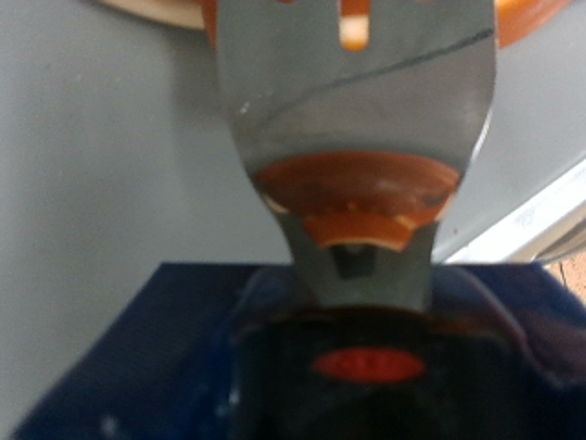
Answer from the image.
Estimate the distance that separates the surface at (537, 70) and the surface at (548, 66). 0.3 cm
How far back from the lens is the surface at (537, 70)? 15.0 cm
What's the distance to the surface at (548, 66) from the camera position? 15.0 cm
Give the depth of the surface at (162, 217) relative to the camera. 14.4 cm
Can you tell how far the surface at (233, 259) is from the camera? 14.3 cm
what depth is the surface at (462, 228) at 14.5 cm
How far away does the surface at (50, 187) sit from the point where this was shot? 14.5 cm
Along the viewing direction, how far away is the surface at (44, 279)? 14.2 cm
